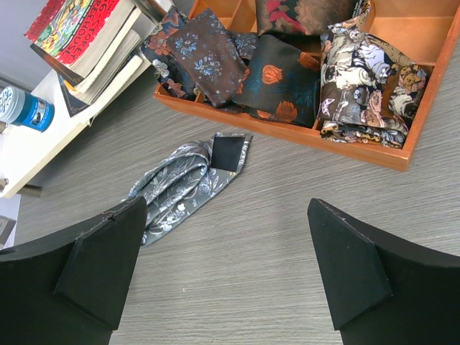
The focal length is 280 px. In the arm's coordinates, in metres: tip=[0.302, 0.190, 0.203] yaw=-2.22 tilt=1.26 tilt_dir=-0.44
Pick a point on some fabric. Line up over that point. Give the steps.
Fabric: pixel (200, 168)
Spot straight below the gripper: (319, 237)
Offset right in the image ≈ -0.145 m
Offset up in the image ≈ 0.095 m
Image right, in the arm's axes = (cos(yaw), sin(yaw)) = (cos(-2.22), sin(-2.22)) = (-0.605, -0.797)
Image up, in the arm's axes = (-sin(yaw), cos(yaw)) = (0.797, -0.605)
Move = offset right · image right + offset up · image up = -0.145 · (-0.605, -0.797) + 0.095 · (0.797, -0.605) = (0.163, 0.058) m
Goal = tip + move = (0.302, 0.190) + (0.163, 0.058) = (0.465, 0.248) m
Distance to move = √(0.163² + 0.058²) = 0.173 m
Lined up already (within 0.02 m)? 0.173 ≥ 0.02, so no
